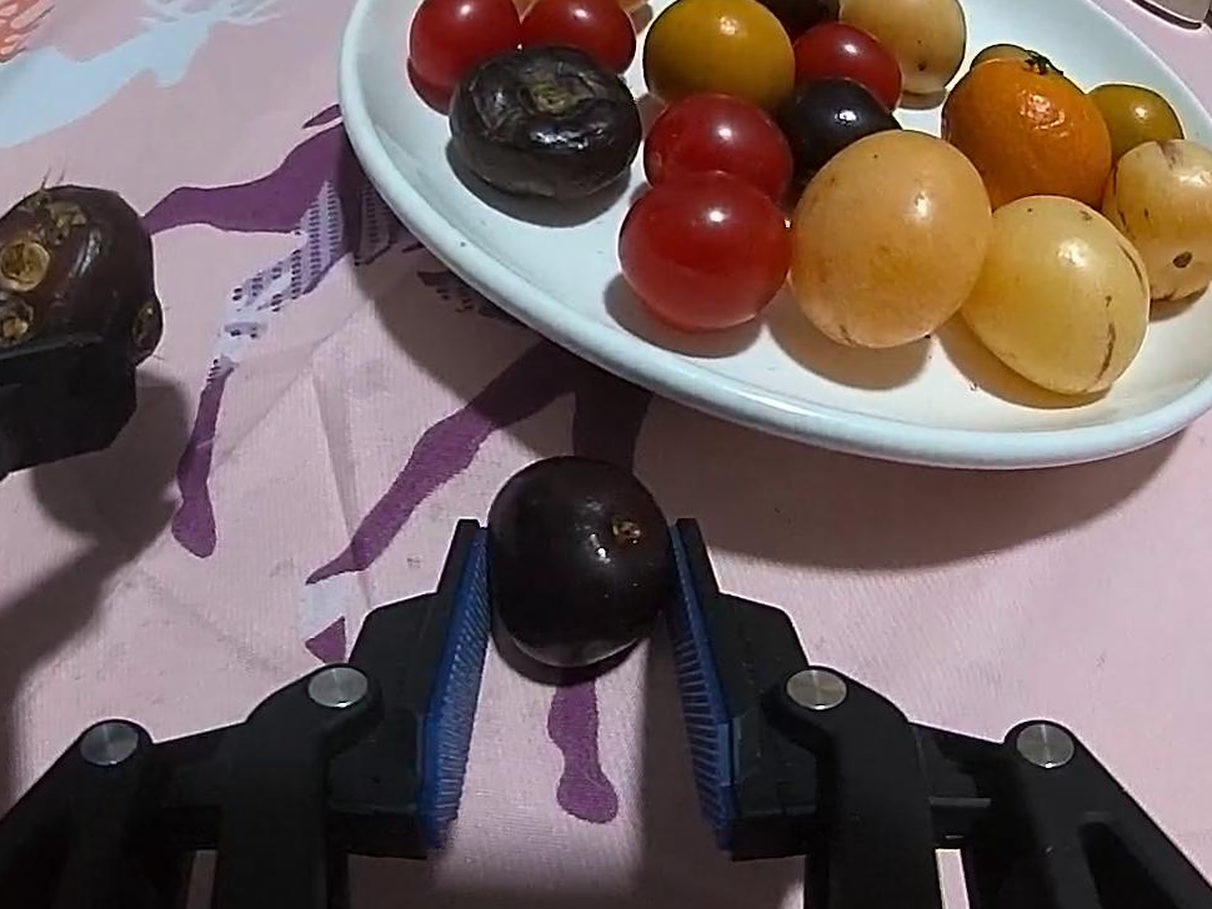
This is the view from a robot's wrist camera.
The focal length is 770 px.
**Question:** Trimming the image from the bottom edge upward, which of the dark round fruit at [577, 538] or the red tomato at [702, 246] stays visible longer?
**Answer:** the red tomato

**Question:** If this photo were flipped top-to-bottom, on which side of centre would the plate at [938, 397] be: left or right?
**Answer:** right

